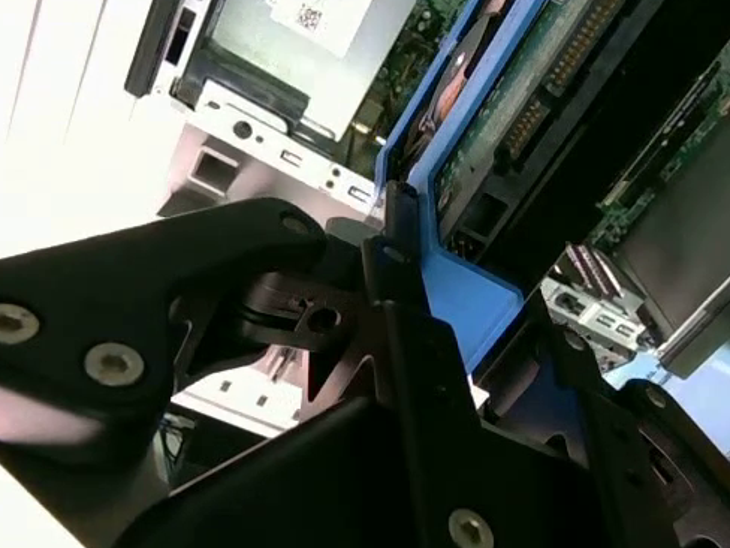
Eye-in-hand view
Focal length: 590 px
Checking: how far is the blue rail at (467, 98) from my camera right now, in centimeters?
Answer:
I'd say 16.1 cm.
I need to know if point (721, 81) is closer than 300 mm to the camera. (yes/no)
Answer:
No
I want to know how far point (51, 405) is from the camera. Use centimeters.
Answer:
Estimated at 6.5 cm.
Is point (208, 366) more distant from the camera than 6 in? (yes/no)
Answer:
No
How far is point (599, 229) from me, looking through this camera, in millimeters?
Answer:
Around 476 mm.
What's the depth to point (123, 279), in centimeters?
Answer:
Roughly 8.3 cm from the viewpoint.
